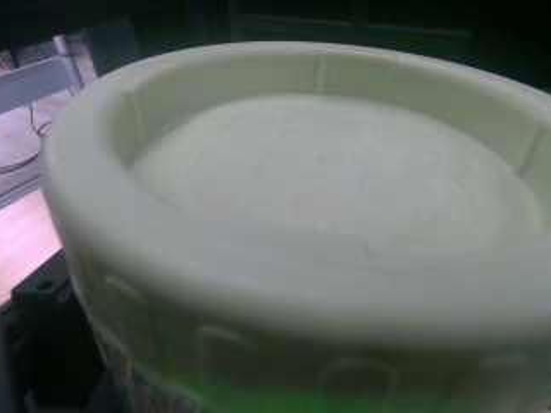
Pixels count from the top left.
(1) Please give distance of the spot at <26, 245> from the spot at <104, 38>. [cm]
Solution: 142.9cm
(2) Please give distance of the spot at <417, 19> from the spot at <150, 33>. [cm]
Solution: 135.0cm
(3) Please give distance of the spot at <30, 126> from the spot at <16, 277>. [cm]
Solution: 211.2cm
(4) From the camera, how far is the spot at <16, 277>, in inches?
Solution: 11.5in
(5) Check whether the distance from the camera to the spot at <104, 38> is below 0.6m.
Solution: no
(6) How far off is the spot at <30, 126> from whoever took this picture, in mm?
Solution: 2000mm
